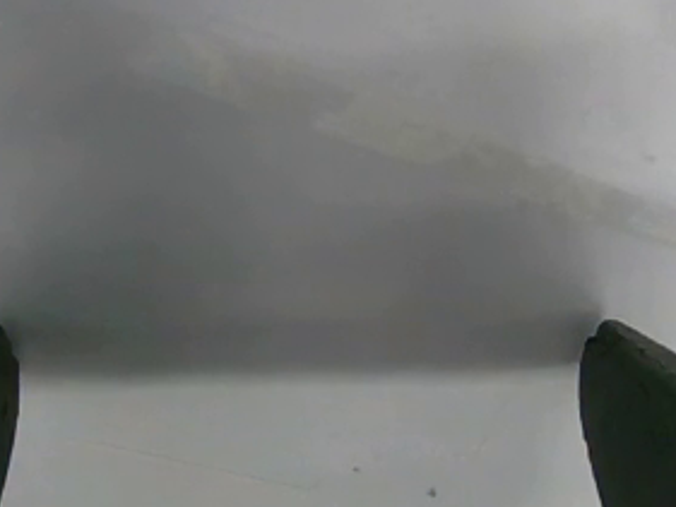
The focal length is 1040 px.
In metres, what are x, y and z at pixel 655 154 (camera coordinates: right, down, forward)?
(0.040, -0.013, 0.133)

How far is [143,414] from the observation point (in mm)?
159

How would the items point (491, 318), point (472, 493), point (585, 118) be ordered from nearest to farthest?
point (585, 118), point (491, 318), point (472, 493)

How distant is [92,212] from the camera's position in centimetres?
13.5

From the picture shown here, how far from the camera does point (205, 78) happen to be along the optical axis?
123 mm

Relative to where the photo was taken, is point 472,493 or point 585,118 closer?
point 585,118

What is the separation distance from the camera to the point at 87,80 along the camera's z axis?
0.123 m

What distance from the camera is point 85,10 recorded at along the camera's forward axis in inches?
4.61

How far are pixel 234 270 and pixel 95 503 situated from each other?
5.6 cm

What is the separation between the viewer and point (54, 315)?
146 mm

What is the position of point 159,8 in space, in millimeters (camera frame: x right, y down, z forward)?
(-20, -28, 117)

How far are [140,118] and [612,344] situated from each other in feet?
0.219

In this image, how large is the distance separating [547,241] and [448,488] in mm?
53

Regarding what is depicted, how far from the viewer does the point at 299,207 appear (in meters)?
0.136

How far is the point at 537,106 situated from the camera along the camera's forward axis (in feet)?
0.418

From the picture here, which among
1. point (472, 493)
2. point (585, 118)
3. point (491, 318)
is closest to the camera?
point (585, 118)

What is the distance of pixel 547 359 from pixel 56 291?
71 millimetres

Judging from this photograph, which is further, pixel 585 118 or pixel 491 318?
pixel 491 318

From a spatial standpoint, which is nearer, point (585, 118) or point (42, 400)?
point (585, 118)

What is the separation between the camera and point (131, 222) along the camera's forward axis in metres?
0.136

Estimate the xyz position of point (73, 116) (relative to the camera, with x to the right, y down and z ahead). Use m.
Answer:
(-0.032, -0.017, 0.126)

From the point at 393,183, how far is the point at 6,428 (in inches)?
2.48
